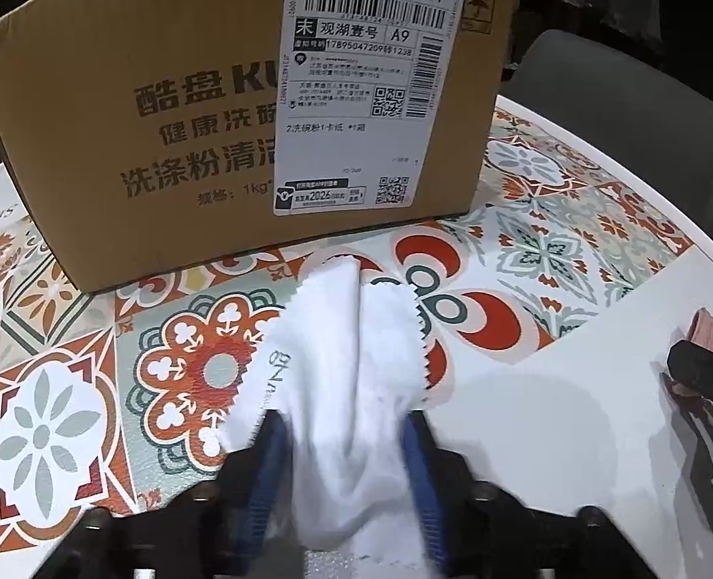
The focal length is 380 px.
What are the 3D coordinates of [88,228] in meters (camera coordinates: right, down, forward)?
(-0.121, -0.031, 0.138)

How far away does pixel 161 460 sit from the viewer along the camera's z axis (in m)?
0.110

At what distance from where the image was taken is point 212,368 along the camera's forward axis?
139mm

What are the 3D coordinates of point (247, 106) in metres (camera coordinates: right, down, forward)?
(-0.042, -0.073, 0.131)

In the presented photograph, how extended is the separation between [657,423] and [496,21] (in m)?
0.195

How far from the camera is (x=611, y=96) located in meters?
0.359

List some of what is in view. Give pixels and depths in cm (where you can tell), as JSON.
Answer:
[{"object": "cardboard box", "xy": [202, 114], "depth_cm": 12.6}, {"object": "band", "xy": [706, 334]}, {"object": "white cloth", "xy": [348, 376], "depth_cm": 13.5}]

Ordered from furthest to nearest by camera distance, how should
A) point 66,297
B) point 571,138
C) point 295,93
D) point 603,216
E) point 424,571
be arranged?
point 571,138
point 603,216
point 66,297
point 295,93
point 424,571

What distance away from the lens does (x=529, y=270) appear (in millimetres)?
187

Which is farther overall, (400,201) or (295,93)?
(400,201)

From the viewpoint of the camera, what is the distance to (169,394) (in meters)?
0.129

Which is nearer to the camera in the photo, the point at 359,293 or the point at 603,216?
the point at 359,293

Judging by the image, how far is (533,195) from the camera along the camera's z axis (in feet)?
0.810

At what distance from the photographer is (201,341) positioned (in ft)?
0.485

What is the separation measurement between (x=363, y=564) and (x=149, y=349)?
0.120m

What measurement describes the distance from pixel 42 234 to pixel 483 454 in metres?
0.209

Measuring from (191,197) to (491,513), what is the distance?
0.159m

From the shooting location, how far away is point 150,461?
0.109 metres
